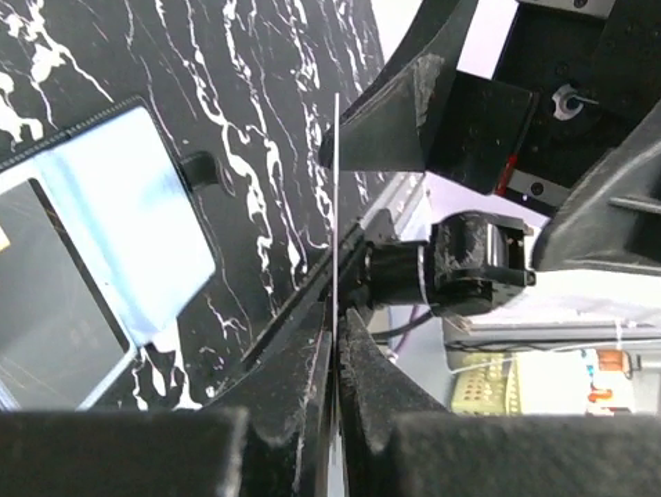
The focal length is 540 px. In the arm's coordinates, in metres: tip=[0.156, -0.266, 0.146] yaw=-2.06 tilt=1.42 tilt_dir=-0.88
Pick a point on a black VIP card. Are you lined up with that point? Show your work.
Black VIP card: pixel (13, 309)
Going straight down, the gripper lands at: (22, 337)
Gap right in the picture ≈ -0.005 m
Gap up in the picture ≈ 0.010 m
Picture right, in the arm's axes = (cos(yaw), sin(yaw)) = (cos(-2.06), sin(-2.06)) = (-0.470, -0.883)
Picture up, in the arm's axes = (-sin(yaw), cos(yaw)) = (0.883, -0.470)
Move = gap right × picture right + gap up × picture up = -0.005 × (-0.470, -0.883) + 0.010 × (0.883, -0.470) = (0.011, 0.000) m
New position = tip + move = (0.156, -0.266) + (0.011, 0.000) = (0.167, -0.266) m
Distance to move = √(0.011² + 0.000²) = 0.011 m
Lined up (within 0.02 m)? 0.011 < 0.02, so yes
